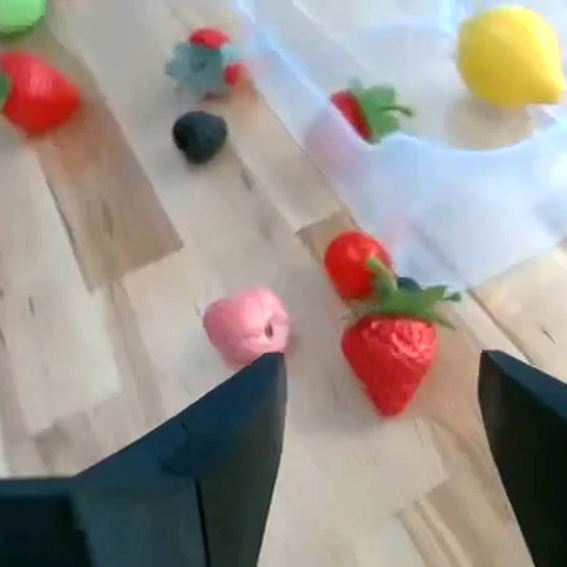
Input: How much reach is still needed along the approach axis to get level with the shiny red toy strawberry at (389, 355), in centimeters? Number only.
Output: 5.4
